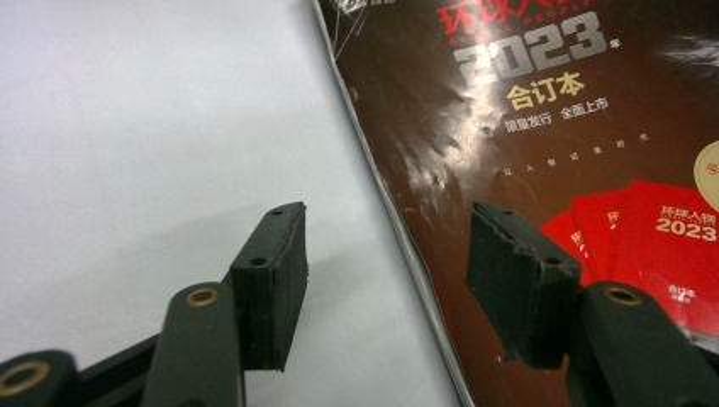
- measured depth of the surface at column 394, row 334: 12.5 cm.
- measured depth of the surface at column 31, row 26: 13.8 cm.
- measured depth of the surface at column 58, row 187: 11.3 cm.
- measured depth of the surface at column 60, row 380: 5.0 cm.
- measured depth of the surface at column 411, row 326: 12.9 cm.
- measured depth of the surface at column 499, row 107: 18.6 cm.
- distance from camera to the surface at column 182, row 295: 6.9 cm.
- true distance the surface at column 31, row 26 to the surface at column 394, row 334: 17.6 cm.
